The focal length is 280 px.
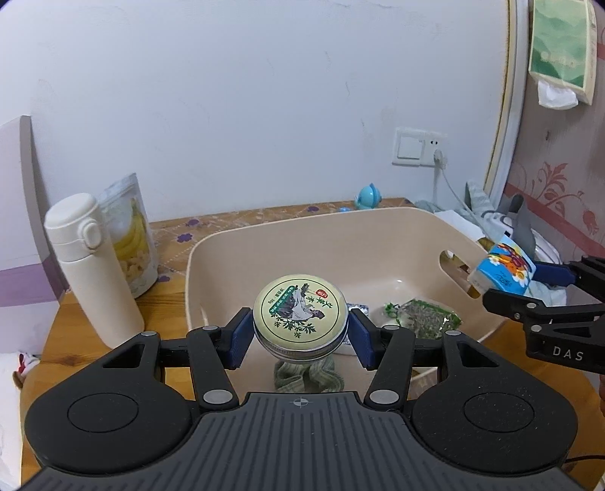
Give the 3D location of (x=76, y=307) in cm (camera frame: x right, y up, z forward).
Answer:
(-33.7, -9.1, 31.6)

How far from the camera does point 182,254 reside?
0.441 meters

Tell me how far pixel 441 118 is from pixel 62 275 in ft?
3.190

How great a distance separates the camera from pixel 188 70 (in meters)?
0.395

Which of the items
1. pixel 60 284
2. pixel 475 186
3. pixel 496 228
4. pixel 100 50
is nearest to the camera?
pixel 100 50

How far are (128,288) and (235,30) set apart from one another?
44.8 cm

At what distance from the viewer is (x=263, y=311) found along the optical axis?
136 mm

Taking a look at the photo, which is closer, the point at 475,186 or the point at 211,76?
the point at 211,76

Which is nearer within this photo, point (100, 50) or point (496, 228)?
point (100, 50)

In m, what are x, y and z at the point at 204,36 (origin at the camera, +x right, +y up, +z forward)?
(-0.167, 0.368, 0.367)

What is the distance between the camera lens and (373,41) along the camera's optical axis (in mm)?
447

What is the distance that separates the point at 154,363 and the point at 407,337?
0.086 metres

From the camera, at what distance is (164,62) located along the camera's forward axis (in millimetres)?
371

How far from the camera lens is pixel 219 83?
427 mm

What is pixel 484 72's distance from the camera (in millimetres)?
534

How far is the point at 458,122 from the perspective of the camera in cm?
60.6

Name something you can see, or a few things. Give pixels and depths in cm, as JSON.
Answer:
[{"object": "bin", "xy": [378, 223], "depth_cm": 34.5}, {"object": "table", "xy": [75, 340], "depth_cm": 27.0}]

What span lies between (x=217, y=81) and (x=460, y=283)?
499mm
